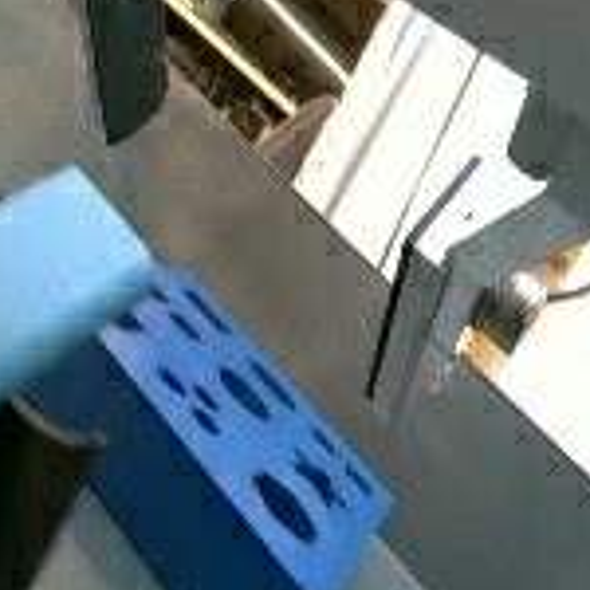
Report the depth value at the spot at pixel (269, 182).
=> 65.4 centimeters
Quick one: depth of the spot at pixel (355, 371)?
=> 59.9 centimeters
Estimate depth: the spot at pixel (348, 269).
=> 62.1 centimeters
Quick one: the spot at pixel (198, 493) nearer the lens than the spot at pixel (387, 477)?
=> yes
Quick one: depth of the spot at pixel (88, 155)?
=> 60.7 centimeters
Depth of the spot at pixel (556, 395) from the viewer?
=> 64.6 centimeters
